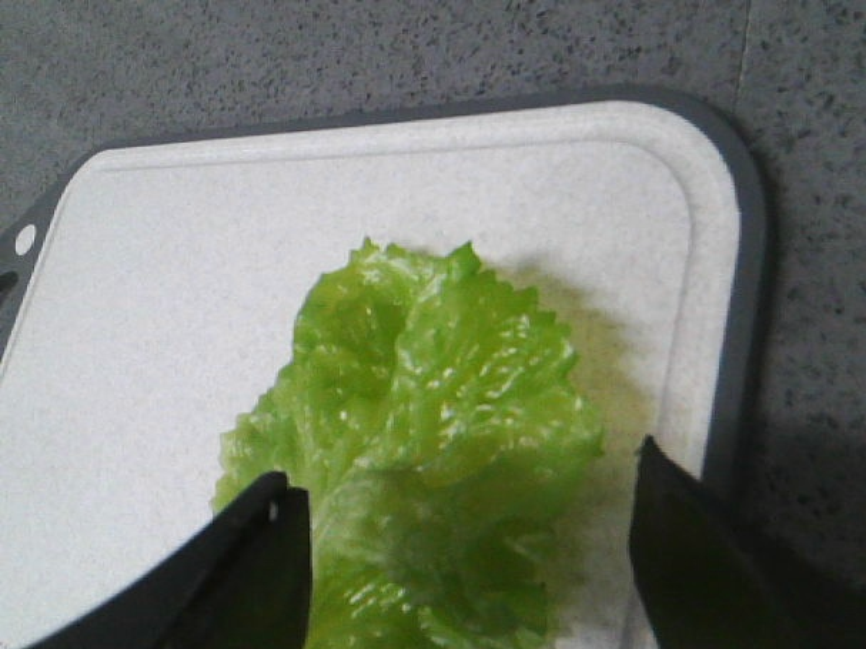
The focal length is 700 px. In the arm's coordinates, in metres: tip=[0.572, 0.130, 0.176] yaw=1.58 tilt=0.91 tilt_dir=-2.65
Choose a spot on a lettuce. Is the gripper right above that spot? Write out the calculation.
Lettuce: pixel (423, 484)
Where the gripper would land: (528, 532)
Error right in the image ≈ -0.023 m
Error up in the image ≈ 0.012 m
Image right, in the arm's axes = (cos(yaw), sin(yaw)) = (cos(1.58), sin(1.58)) = (-0.009, 1.000)
Image up, in the arm's axes = (-sin(yaw), cos(yaw)) = (-1.000, -0.009)
Move = error right × image right + error up × image up = -0.023 × (-0.009, 1.000) + 0.012 × (-1.000, -0.009) = (-0.012, -0.023) m
Target = tip + move = (0.572, 0.130) + (-0.012, -0.023) = (0.560, 0.107) m
Length of the move = √((-0.012)² + (-0.023)²) = 0.026 m
Lined up (within 0.02 m)? 0.026 ≥ 0.02, so no
